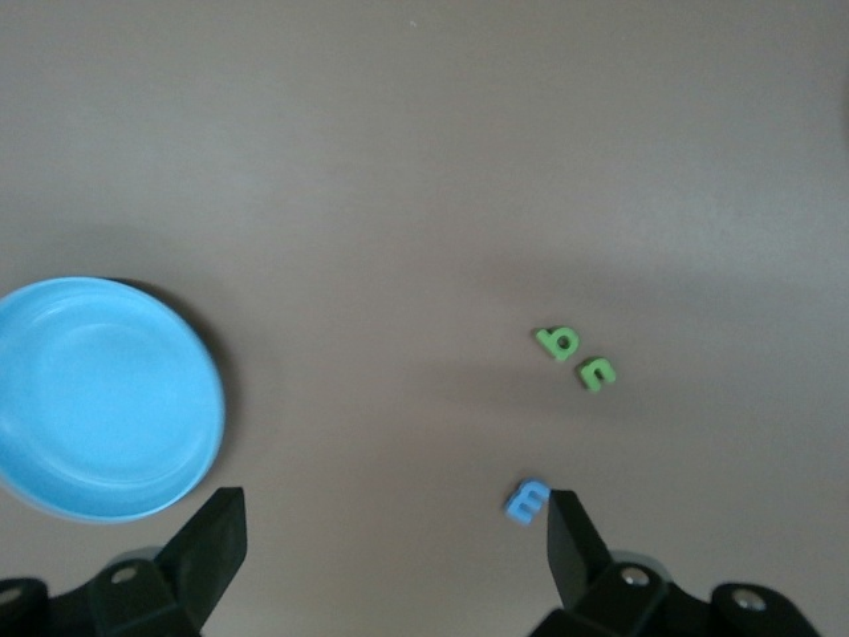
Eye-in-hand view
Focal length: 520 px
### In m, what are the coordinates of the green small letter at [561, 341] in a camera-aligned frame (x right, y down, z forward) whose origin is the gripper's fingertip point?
[0.118, -0.048, 0.254]

